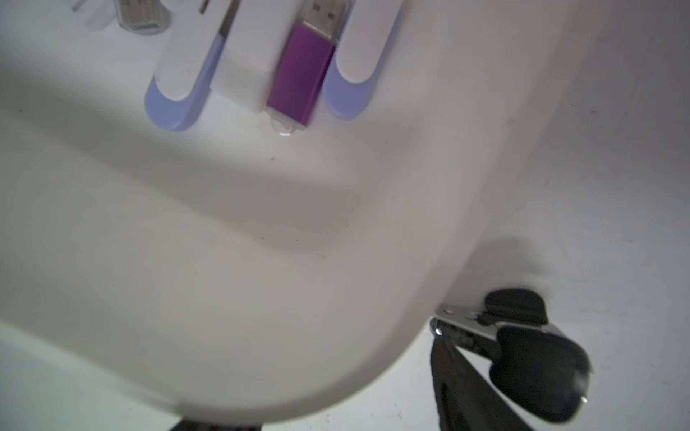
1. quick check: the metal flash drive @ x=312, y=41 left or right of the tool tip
left
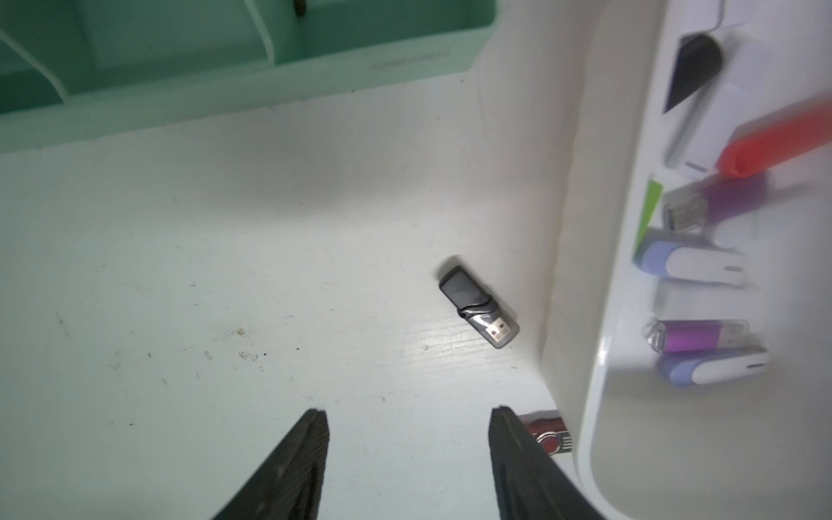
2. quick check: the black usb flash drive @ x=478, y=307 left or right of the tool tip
right
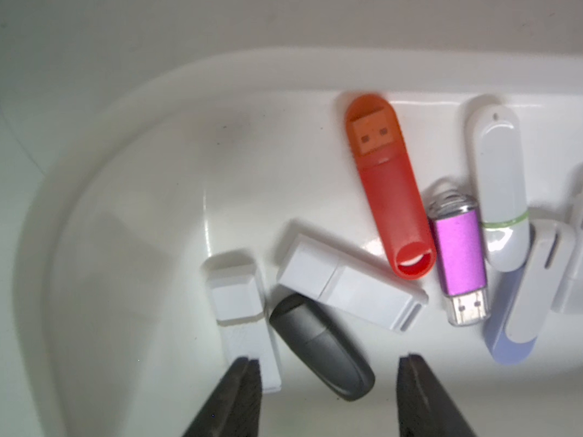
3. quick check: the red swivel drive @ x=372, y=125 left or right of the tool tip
right
